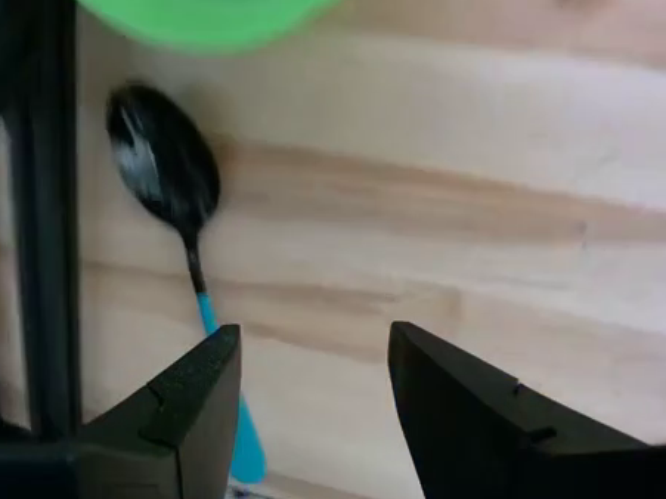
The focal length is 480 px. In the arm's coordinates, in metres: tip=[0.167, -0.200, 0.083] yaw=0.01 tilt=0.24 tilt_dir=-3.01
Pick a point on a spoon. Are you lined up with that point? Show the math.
Spoon: pixel (169, 157)
Where the gripper would land: (351, 222)
Gap right in the image ≈ -0.072 m
Gap up in the image ≈ 0.026 m
Image right, in the arm's axes = (cos(yaw), sin(yaw)) = (cos(0.01), sin(0.01)) = (1.000, 0.010)
Image up, in the arm's axes = (-sin(yaw), cos(yaw)) = (-0.010, 1.000)
Move = gap right × image right + gap up × image up = -0.072 × (1.000, 0.010) + 0.026 × (-0.010, 1.000) = (-0.072, 0.025) m
Target = tip + move = (0.167, -0.200) + (-0.072, 0.025) = (0.095, -0.175) m
Distance to move = √((-0.072)² + 0.025²) = 0.076 m
Lined up (within 0.02 m)? 0.076 ≥ 0.02, so no
